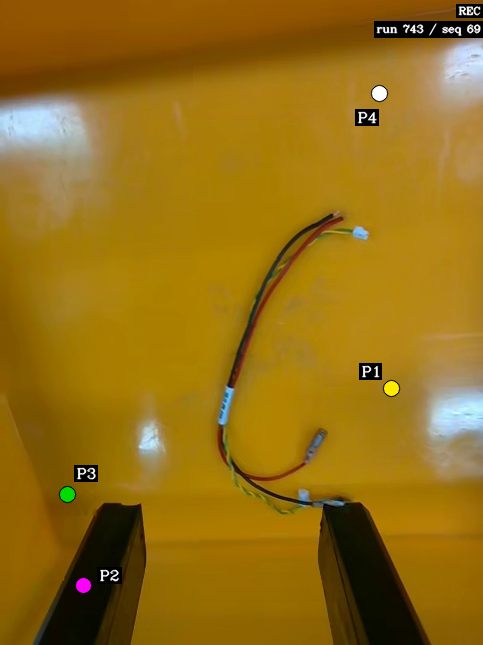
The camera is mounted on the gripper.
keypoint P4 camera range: 15.7 centimeters
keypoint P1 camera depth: 20.5 centimeters
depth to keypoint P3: 24.4 centimeters
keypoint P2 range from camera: 8.0 centimeters
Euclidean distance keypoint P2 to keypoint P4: 18.7 centimeters
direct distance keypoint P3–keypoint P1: 20.2 centimeters
